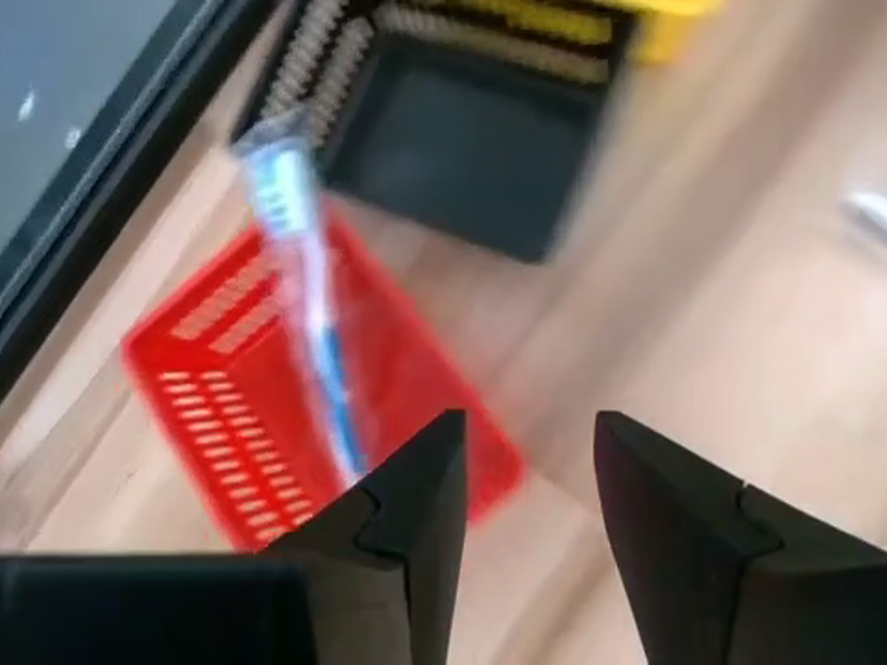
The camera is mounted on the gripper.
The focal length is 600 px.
Align with the red slotted plastic bin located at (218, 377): left or right?
left
Can you tell how far the red slotted plastic bin is from the camera?
29.8 cm
